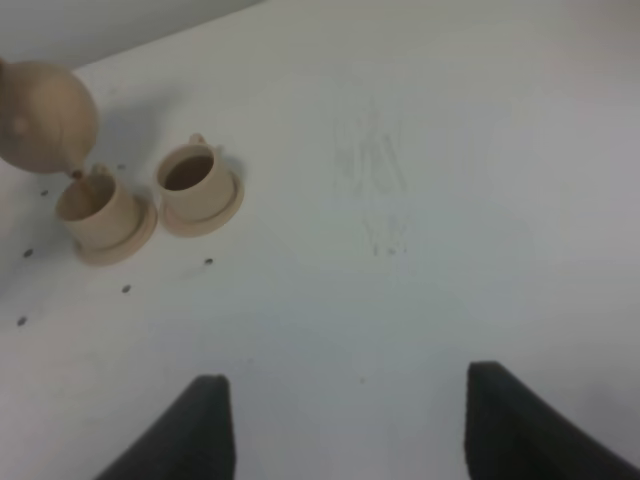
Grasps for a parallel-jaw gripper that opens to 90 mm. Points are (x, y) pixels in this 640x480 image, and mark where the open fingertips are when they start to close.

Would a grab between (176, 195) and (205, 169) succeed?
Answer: No

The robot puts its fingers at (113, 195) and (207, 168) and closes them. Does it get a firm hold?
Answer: No

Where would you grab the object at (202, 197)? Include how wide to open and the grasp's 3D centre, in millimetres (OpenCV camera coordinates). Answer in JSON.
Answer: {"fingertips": [[154, 192], [239, 177]], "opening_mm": 79, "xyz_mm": [-111, -49, 537]}

